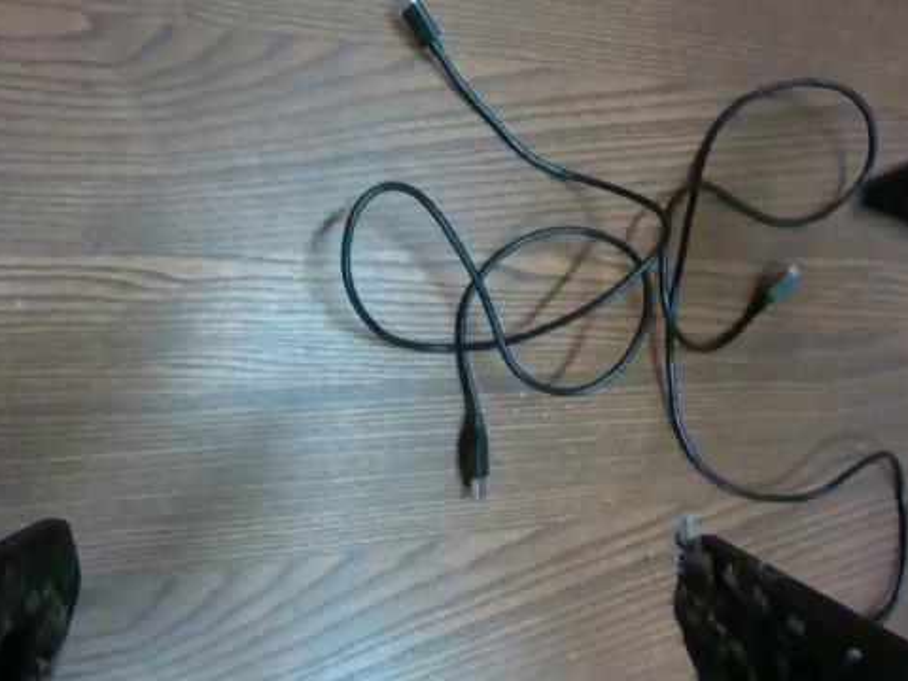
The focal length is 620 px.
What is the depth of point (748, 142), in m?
0.431
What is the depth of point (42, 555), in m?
0.085
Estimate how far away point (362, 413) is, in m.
0.340
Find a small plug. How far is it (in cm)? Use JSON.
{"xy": [473, 437], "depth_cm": 35.4}
